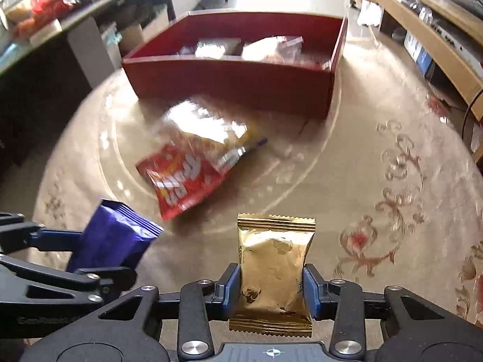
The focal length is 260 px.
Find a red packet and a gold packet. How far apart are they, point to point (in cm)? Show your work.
Red packet: pixel (182, 179), depth: about 23.2 cm
Gold packet: pixel (274, 245), depth: about 14.0 cm
Gap in the image plane: about 9.9 cm
Depth gap = 23.2 - 14.0 = 9.2 cm
Total distance = sqrt(gap in the image plane^2 + depth gap^2) = sqrt(9.9^2 + 9.2^2) = 13.5 cm
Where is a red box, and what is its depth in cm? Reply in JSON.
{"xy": [156, 74], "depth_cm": 27.1}
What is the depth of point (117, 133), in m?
0.29
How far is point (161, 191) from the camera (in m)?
0.22
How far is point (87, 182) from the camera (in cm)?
25.4
